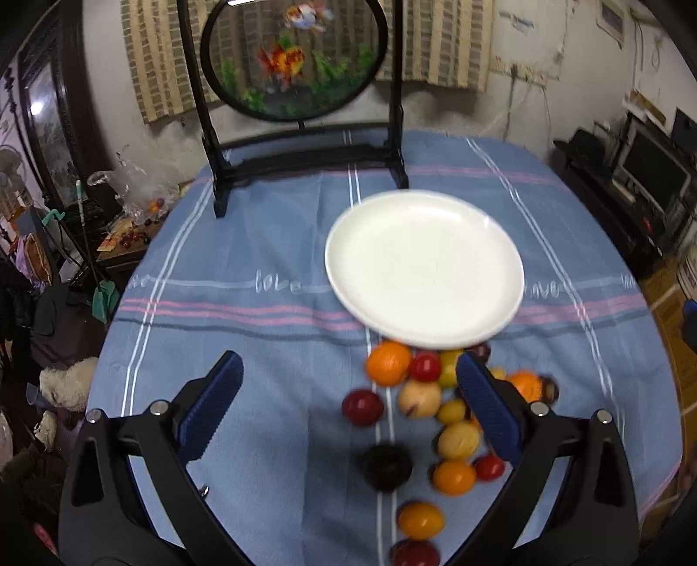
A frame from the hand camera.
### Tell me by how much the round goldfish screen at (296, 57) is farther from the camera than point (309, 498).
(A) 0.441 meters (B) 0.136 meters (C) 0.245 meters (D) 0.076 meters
B

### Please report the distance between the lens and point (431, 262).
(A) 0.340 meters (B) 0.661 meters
A

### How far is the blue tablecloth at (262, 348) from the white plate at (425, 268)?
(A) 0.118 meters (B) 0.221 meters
B

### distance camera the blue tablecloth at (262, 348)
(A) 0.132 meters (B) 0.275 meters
B

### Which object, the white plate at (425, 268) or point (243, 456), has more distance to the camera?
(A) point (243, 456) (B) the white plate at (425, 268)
B

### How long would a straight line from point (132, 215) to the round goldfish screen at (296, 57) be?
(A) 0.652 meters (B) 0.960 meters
B

